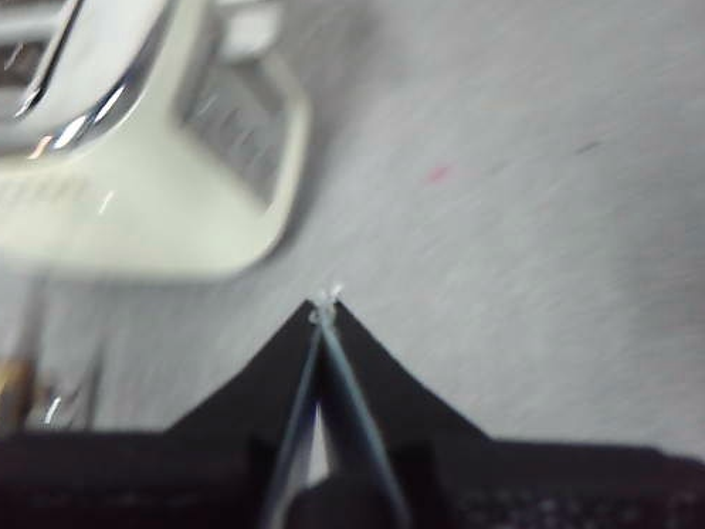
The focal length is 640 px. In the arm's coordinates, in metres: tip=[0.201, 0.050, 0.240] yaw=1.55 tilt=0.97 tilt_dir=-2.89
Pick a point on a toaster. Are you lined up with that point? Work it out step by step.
Toaster: at (90, 111)
Spot straight below the gripper: (494, 466)
Offset right in the image ≈ -0.128 m
Offset up in the image ≈ 0.119 m
Image right, in the arm's axes = (cos(yaw), sin(yaw)) = (cos(1.55), sin(1.55)) = (0.021, 1.000)
Image up, in the arm's axes = (-sin(yaw), cos(yaw)) = (-1.000, 0.021)
Move = offset right · image right + offset up · image up = -0.128 · (0.021, 1.000) + 0.119 · (-1.000, 0.021) = (-0.122, -0.126) m
Goal = tip + move = (0.201, 0.050) + (-0.122, -0.126) = (0.079, -0.076) m
Length of the move = √((-0.122)² + (-0.126)²) = 0.175 m
Lined up (within 0.02 m)? 0.175 ≥ 0.02, so no
